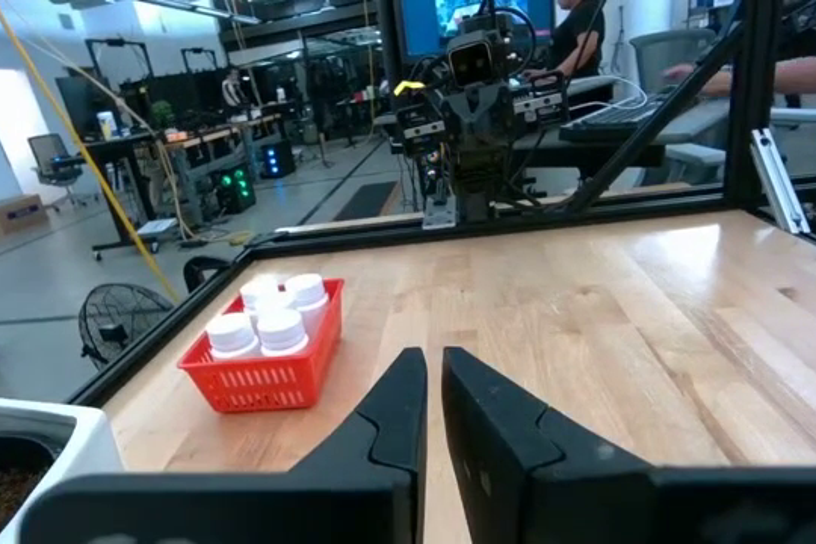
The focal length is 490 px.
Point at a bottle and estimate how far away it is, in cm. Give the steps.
Location: (283, 334)
Edge pixels: (279, 309), (286, 354)
Size in the image = √((286 − 279)² + (354 − 309)²) = 46 px
Physical size ≈ 3.6 cm
Distance = focal length × physical size / size in the image = 490 × 3.6 / 46 = 38.3 cm
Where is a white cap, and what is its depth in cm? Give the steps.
Location: (230, 331)
Edge pixels: (208, 339), (250, 325)
Size in the image = √((250 − 208)² + (339 − 325)²) = 44 px
Physical size ≈ 3.4 cm
Distance = focal length × physical size / size in the image = 490 × 3.4 / 44 = 37.9 cm
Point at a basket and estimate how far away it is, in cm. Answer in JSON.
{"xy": [256, 384], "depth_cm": 38.9}
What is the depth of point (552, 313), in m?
0.481
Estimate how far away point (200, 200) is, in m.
4.048
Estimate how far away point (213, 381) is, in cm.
39.1
